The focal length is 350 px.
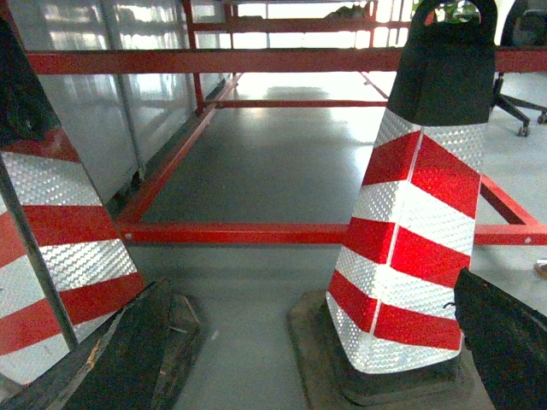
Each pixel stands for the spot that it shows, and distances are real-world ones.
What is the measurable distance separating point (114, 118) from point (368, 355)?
1.070 m

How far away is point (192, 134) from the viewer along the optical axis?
63.29 inches

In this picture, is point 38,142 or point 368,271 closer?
point 38,142

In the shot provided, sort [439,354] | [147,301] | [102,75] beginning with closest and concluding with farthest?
[147,301] < [439,354] < [102,75]

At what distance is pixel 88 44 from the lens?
1005 mm

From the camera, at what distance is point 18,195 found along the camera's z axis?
409mm

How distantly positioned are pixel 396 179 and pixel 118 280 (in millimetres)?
470

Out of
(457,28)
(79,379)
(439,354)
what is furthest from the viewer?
(439,354)

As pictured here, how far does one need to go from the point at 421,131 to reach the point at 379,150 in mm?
95

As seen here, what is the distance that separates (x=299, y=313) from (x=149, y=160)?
3.248 feet

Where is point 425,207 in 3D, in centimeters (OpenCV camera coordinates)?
(19.4, -0.7, 46.8)

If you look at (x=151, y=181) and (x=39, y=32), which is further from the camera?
(x=151, y=181)

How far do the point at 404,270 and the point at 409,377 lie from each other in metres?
0.246

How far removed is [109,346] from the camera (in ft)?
0.236

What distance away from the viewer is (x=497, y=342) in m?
0.084

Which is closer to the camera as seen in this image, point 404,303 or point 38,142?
point 38,142

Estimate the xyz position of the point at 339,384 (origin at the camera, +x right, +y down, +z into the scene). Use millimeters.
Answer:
(108, 320, 642)

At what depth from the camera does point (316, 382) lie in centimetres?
65.9

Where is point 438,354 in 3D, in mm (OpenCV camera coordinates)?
(271, 243, 594)

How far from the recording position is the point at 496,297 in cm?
8.5

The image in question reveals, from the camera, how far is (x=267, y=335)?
2.559ft

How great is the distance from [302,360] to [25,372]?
462 mm

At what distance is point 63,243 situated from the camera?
18.63 inches
